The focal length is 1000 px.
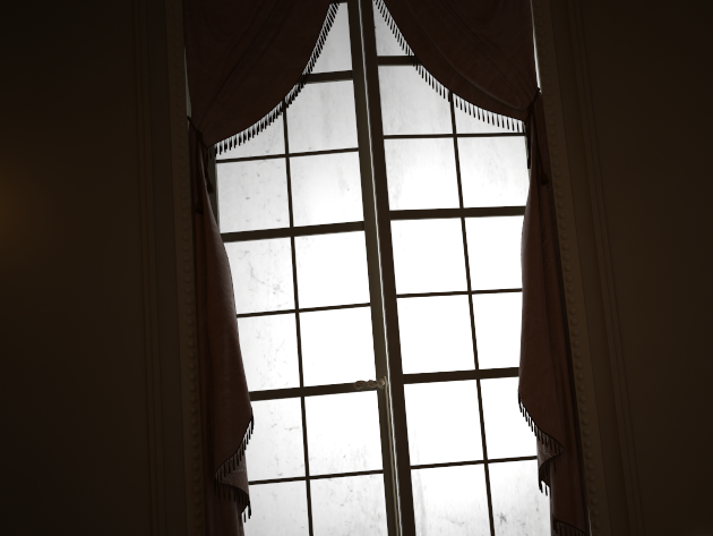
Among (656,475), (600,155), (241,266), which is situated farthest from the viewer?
(241,266)

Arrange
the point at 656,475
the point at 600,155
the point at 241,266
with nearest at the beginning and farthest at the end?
the point at 656,475 < the point at 600,155 < the point at 241,266

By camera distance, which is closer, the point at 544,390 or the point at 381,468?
the point at 544,390

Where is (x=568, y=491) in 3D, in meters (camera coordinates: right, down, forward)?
(0.71, 0.75, 3.30)

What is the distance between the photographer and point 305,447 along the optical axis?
3711 mm

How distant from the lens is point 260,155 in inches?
158

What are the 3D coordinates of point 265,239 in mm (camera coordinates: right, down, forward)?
(-348, -107, 3922)

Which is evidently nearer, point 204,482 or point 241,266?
point 204,482

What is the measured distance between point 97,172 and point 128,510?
3.90 feet

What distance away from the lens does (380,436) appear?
3681 millimetres

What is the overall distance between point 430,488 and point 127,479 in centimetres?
105

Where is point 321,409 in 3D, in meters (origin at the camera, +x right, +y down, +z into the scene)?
(-0.13, 0.53, 3.75)

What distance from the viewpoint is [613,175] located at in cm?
353

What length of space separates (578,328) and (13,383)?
6.31 ft

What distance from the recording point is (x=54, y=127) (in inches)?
145

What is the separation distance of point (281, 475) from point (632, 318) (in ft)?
4.58

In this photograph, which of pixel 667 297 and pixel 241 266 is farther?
pixel 241 266

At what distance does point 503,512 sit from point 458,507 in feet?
0.54

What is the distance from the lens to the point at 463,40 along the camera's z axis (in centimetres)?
381

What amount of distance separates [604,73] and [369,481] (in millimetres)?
1715

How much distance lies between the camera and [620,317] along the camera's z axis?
342 cm

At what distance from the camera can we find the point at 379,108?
3.87m

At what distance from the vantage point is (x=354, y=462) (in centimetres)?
369
